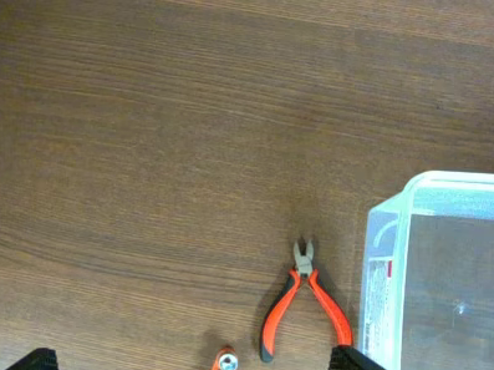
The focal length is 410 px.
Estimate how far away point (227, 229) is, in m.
0.371
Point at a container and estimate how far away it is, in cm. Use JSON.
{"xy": [475, 325], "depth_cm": 35.1}
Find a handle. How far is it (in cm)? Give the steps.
Location: (283, 303)
Opposite edges: (261, 358), (294, 269)
Size in pixels = sqrt((294 - 261)**2 + (358 - 269)**2) = 95 px
Physical size ~ 8.2 cm
Distance from the camera = focal length * physical size / size in pixels = 410 * 8.2 / 95 = 35.4 cm
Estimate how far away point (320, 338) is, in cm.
35.7
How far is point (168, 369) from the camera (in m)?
0.361
